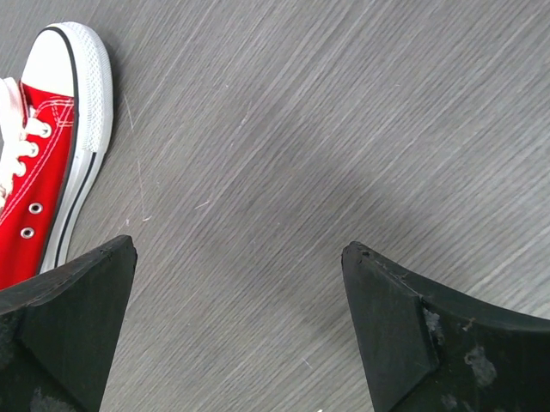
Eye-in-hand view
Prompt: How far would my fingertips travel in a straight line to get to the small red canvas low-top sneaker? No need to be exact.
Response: approx. 182 mm

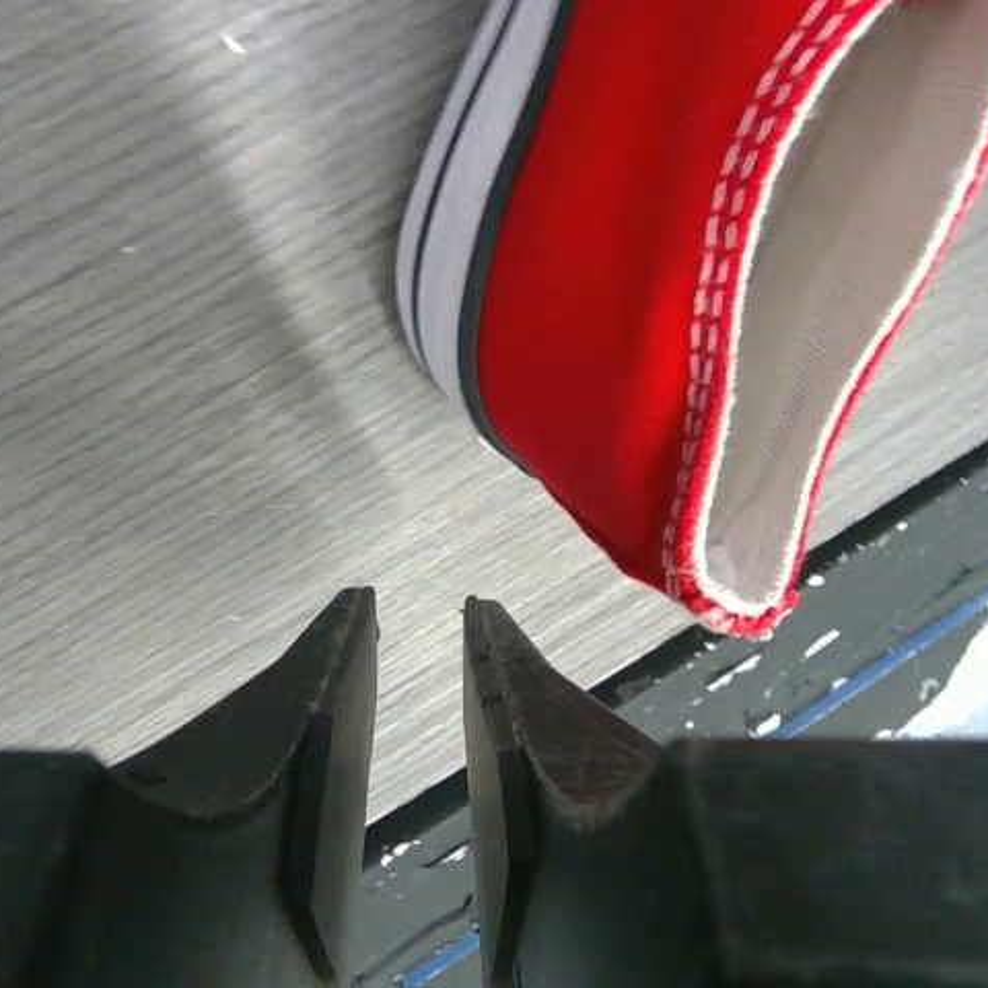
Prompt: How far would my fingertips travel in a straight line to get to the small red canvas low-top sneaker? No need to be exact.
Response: approx. 82 mm

